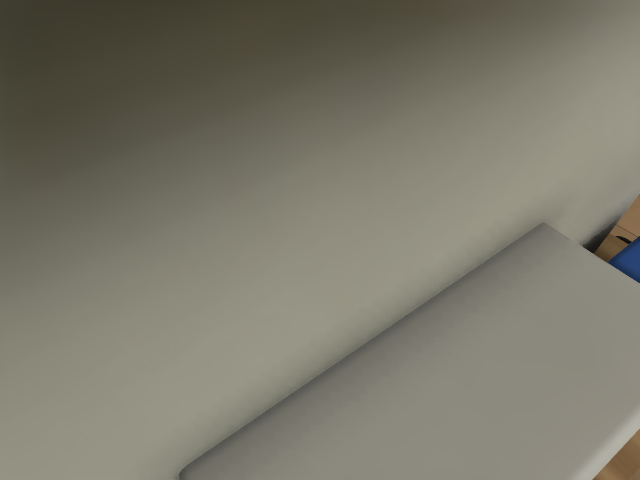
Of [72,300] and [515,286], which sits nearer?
[72,300]

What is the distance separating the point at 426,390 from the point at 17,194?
19.0 cm

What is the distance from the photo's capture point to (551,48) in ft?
0.439

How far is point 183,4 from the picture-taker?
6.3cm

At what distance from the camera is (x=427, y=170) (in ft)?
0.452

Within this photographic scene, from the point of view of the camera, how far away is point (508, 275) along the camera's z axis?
0.236 metres

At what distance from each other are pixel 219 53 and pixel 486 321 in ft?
0.670

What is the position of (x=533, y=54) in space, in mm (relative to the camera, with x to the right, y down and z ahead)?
(75, -65, 130)

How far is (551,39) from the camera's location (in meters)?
0.130

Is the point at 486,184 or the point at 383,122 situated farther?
the point at 486,184

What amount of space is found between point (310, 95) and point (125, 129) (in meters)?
0.042

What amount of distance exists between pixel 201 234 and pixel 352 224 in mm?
56

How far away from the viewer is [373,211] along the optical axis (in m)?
0.135

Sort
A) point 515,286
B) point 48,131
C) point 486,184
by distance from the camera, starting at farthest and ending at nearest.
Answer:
point 515,286 → point 486,184 → point 48,131

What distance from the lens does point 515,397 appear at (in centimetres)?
18.8

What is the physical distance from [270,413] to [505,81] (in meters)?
0.184

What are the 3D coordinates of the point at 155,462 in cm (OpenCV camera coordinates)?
(-7.1, 9.7, 16.0)

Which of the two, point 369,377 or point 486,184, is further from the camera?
point 369,377

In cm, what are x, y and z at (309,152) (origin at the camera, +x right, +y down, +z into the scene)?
(-0.3, -2.4, 10.0)

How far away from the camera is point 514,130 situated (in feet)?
0.513

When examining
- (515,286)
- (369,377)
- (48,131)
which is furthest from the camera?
(515,286)

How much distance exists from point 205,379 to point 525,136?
0.170m

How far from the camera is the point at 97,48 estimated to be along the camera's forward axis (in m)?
0.060
